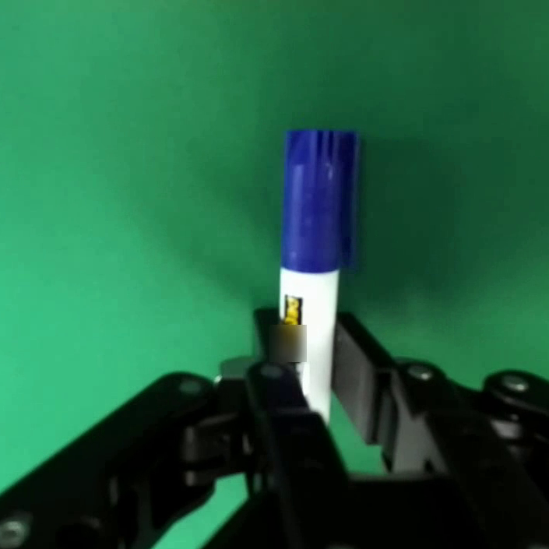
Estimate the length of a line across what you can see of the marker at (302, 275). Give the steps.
Physical span ≈ 1.6 cm
Edge pixels: (280, 274), (338, 277)
Apparent span = sqrt((338 - 280)^2 + (277 - 274)^2) = 58 px
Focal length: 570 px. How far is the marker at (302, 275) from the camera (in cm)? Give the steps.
Depth = focal length * physical span / apparent span = 570 * 1.6 / 58 = 15.7 cm
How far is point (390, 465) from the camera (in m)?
0.132
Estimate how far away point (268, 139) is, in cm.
16.5
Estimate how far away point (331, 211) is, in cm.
15.1
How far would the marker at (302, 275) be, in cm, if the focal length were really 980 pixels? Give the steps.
Depth = focal length * physical span / apparent span = 980 * 1.6 / 58 = 27.0 cm
